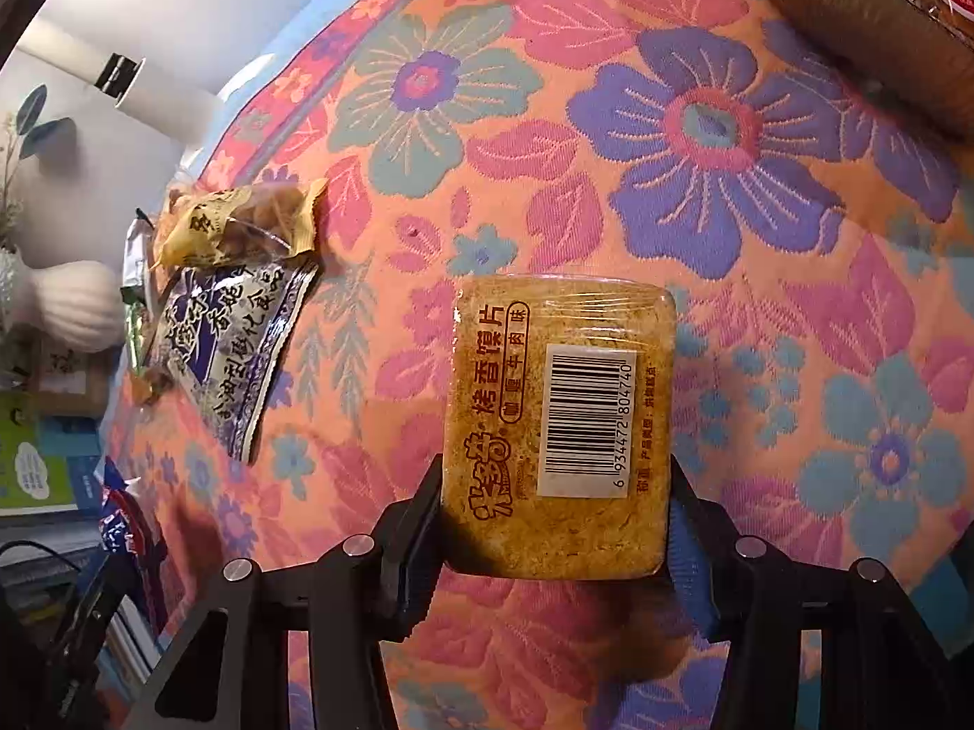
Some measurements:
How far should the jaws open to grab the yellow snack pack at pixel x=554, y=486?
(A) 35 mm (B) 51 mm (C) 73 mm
B

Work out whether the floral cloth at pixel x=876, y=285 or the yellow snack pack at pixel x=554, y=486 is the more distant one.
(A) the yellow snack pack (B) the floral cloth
B

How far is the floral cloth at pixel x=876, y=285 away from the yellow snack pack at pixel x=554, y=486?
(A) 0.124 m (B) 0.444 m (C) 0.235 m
A

